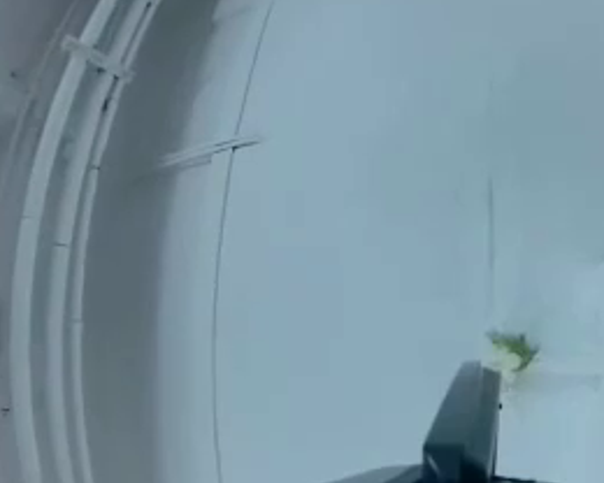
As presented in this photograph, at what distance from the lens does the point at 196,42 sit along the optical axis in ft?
7.48

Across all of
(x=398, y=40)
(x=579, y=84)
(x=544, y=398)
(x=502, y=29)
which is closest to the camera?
(x=544, y=398)

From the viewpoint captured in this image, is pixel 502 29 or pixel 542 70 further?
pixel 502 29

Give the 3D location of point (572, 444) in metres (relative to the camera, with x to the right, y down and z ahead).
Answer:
(0.705, 0.571, 0.663)

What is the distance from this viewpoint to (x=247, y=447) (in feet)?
4.46

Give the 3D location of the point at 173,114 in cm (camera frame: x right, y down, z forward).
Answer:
(-77.1, -72.5, 216.2)

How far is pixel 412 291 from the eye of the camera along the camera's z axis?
1065 mm

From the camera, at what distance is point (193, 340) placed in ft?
5.39

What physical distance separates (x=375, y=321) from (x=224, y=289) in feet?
2.36

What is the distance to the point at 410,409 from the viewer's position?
3.241ft

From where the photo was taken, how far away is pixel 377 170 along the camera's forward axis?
1242mm

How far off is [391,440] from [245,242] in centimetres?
96.4

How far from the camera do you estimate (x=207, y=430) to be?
1510 mm

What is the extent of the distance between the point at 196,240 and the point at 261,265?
1.468 feet

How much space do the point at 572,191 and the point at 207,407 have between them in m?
1.66

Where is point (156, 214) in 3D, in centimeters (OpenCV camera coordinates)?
(-77.5, -14.9, 200.7)

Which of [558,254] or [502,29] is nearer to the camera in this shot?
[558,254]

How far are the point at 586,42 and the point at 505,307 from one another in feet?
3.26

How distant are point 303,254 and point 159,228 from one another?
38.46 inches

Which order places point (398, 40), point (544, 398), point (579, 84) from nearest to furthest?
point (544, 398) < point (579, 84) < point (398, 40)

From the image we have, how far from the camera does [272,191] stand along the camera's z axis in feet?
4.97

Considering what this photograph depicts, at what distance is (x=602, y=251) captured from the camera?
2.407 feet
